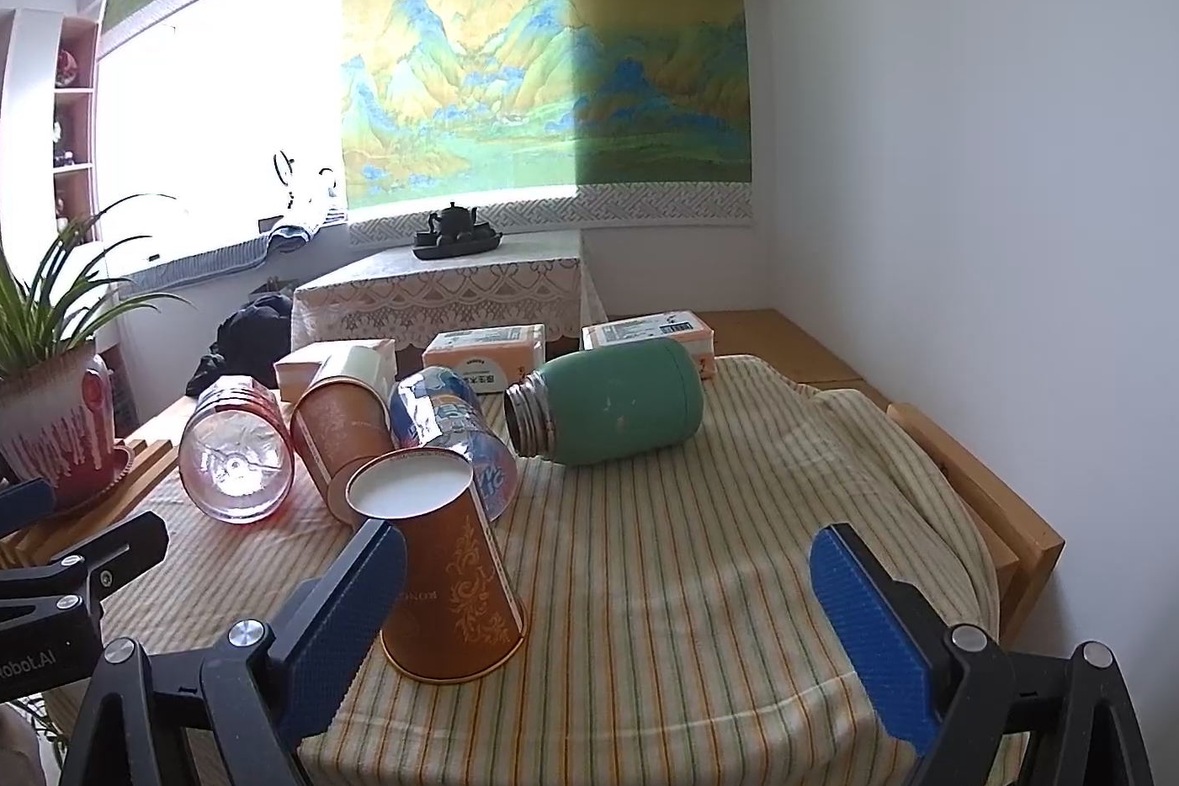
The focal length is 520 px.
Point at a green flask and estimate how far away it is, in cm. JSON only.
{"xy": [611, 400], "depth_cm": 32.0}
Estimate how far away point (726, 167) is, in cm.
168.9
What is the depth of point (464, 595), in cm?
18.2
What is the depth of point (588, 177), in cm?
168.4
